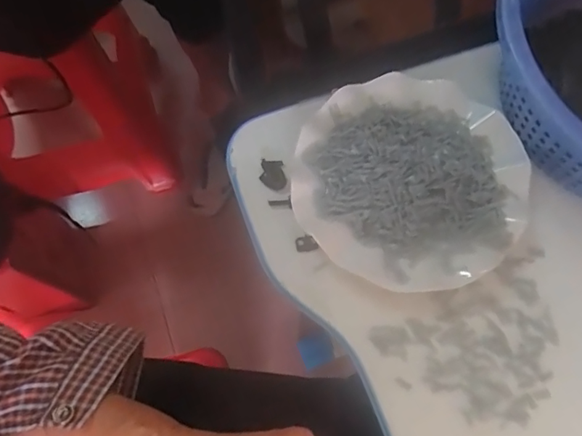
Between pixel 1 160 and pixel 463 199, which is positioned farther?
pixel 1 160

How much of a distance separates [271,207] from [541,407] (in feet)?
0.822

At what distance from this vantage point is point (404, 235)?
0.386m

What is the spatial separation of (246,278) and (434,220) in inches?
27.34

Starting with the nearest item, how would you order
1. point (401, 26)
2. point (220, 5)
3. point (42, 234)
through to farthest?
point (401, 26) → point (220, 5) → point (42, 234)

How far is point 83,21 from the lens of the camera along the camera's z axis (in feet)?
2.405

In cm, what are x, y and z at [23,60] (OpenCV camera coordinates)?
(-36.5, -21.6, 67.3)

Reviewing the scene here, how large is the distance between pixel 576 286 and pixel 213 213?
2.631 feet

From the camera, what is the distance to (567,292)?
38.4 cm

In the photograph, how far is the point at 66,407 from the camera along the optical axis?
30.1cm

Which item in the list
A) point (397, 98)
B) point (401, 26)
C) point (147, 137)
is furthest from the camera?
point (147, 137)

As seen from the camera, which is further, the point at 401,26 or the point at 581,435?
the point at 401,26

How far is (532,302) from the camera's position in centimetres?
38.0

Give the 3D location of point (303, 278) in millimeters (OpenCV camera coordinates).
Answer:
(9, 48, 386)

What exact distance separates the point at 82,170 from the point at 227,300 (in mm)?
385

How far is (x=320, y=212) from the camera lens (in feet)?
1.281

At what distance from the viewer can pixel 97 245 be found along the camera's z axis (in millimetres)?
1057

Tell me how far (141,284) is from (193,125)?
14.75 inches

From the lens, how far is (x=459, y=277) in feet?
1.205

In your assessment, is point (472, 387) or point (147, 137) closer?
point (472, 387)

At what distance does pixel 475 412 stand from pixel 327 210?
0.598 ft

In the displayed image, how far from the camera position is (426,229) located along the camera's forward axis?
1.267 ft

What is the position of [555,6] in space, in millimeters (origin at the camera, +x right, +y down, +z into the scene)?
(249, -199, 463)
